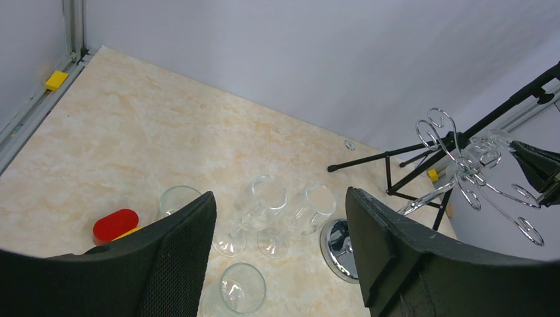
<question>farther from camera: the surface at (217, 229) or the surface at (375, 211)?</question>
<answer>The surface at (217, 229)</answer>
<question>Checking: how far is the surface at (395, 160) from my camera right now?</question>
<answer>39.5 inches</answer>
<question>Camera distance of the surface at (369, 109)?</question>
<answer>34.1 inches</answer>
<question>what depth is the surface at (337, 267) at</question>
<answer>23.5 inches</answer>
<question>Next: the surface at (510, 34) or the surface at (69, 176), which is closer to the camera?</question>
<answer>The surface at (69, 176)</answer>
